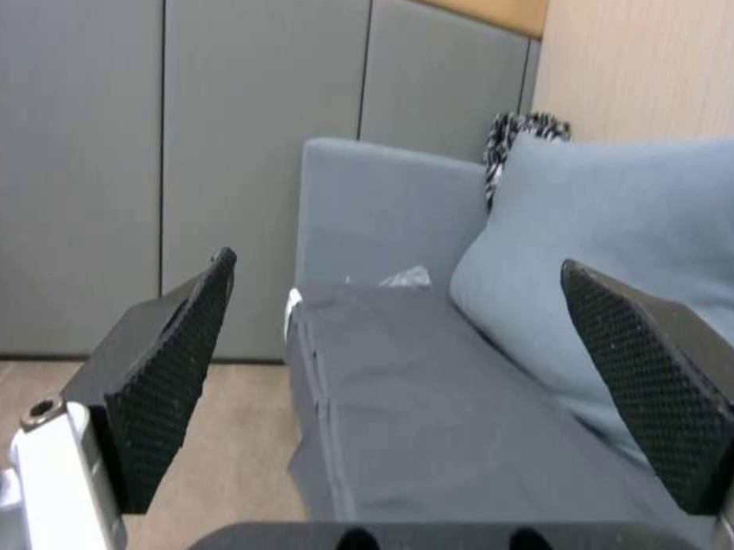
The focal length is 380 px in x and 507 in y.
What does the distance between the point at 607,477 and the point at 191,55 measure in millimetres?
1131

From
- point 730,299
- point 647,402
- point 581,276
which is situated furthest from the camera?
point 730,299

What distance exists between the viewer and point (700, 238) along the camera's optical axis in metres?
0.520

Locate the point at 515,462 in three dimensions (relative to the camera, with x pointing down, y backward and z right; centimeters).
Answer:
(16.8, -45.2, 17.8)

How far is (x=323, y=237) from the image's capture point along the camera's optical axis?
1.011 metres

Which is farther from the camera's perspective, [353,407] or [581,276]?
[353,407]

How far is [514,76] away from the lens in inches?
47.99

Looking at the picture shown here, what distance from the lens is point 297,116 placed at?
110.3 centimetres

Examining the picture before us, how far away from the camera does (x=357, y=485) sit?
38.1cm

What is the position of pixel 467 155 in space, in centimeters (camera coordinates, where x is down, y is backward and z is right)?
(-29.0, -123.8, 32.6)

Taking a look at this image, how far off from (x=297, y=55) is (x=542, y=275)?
78.9 centimetres

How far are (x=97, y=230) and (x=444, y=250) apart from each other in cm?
95.9

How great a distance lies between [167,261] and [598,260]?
106.8cm

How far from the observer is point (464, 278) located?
35.45 inches

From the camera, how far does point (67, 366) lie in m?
1.067

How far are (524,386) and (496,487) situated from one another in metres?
0.251

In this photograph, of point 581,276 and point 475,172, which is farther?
point 475,172

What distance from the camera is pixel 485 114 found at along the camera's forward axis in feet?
4.021

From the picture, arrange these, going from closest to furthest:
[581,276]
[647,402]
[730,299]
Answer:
[647,402] → [581,276] → [730,299]

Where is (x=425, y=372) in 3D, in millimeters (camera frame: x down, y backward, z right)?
(118, -610, 94)

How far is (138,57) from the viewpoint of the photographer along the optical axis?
0.991 m

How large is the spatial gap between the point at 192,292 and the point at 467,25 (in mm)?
1248

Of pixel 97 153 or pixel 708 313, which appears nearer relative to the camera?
pixel 708 313
